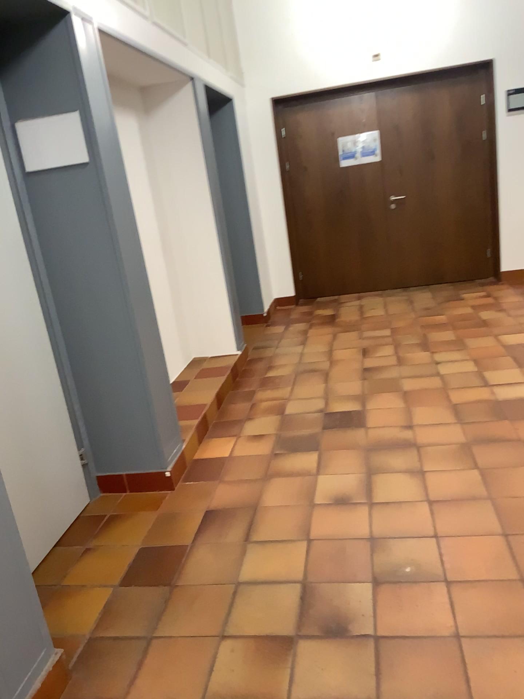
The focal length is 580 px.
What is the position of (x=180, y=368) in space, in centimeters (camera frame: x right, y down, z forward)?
(-63, 21, 448)

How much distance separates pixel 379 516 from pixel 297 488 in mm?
450

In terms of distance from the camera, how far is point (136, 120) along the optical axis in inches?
166

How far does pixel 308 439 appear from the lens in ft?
10.5

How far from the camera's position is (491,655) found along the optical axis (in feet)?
5.47

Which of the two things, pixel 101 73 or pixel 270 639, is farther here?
pixel 101 73

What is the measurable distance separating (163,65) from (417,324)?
2844 mm

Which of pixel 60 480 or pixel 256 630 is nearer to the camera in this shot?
pixel 256 630

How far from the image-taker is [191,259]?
14.7 ft

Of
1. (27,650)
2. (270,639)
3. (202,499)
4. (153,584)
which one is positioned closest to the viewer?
(27,650)

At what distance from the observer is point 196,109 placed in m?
4.14

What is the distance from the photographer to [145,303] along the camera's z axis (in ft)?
9.10

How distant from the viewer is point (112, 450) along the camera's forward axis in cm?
290

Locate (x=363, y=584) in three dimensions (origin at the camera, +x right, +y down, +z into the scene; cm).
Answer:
(36, 85, 202)

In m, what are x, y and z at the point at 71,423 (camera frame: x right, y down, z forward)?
(-0.90, 0.39, 2.74)

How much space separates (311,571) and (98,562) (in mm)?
890

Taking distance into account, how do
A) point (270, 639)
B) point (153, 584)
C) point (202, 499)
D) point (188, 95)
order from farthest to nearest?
point (188, 95), point (202, 499), point (153, 584), point (270, 639)

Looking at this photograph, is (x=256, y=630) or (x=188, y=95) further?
(x=188, y=95)

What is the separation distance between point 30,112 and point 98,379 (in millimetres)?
1223

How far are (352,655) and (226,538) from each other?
81 centimetres

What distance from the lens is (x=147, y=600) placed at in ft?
6.91

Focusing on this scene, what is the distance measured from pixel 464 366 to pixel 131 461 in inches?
89.4

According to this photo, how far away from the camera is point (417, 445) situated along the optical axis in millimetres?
2939
